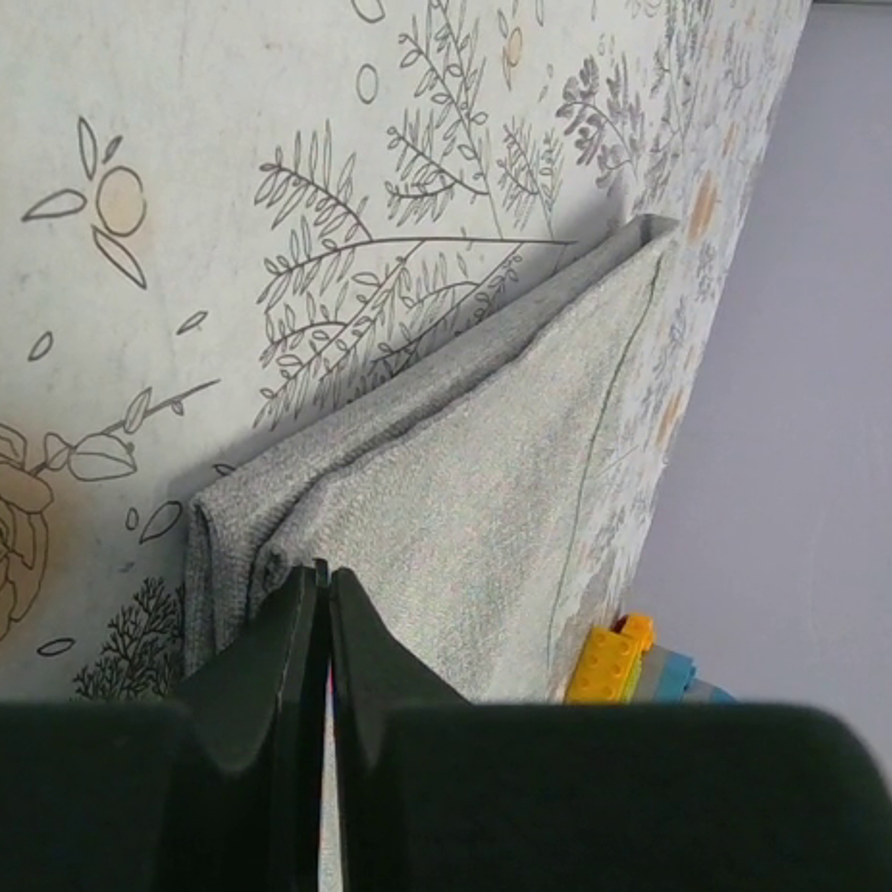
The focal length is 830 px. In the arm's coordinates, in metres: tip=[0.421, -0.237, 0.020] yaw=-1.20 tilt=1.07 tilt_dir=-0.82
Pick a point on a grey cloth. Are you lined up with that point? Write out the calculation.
Grey cloth: at (422, 490)
Going straight down, the gripper lands at: (288, 563)
Error right in the image ~ 0.040 m
Error up in the image ~ -0.004 m
Image right, in the arm's axes = (cos(yaw), sin(yaw)) = (cos(-1.20), sin(-1.20)) = (0.362, -0.932)
Image up, in the arm's axes = (-sin(yaw), cos(yaw)) = (0.932, 0.362)
Move = error right * image right + error up * image up = 0.040 * (0.362, -0.932) + (-0.004) * (0.932, 0.362) = (0.011, -0.039) m
New position = tip + move = (0.421, -0.237) + (0.011, -0.039) = (0.432, -0.276) m
Length of the move = sqrt(0.011**2 + (-0.039)**2) = 0.041 m
Lined up (within 0.02 m)? 0.041 >= 0.02, so no
